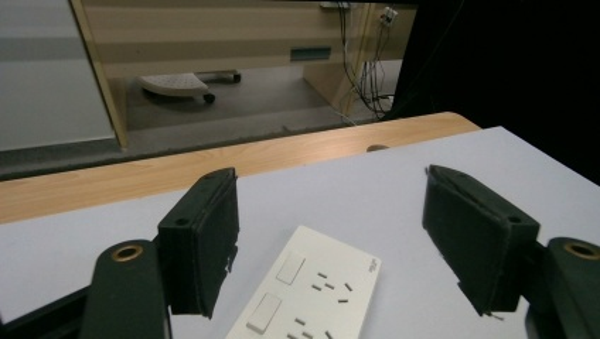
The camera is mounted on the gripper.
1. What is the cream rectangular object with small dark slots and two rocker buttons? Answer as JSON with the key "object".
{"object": "double power outlet"}
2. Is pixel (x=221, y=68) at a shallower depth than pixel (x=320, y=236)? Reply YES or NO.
NO
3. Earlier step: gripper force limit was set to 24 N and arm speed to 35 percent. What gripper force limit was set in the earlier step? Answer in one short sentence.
The gripper force limit was set to 24 N.
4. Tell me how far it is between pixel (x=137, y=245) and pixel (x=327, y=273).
Just about 21.5 cm.
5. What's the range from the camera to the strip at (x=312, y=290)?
The depth is 24.7 cm.
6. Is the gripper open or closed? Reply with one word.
Open
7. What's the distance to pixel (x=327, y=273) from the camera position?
Looks like 26.1 cm.
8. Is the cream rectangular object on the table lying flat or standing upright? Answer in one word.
Flat
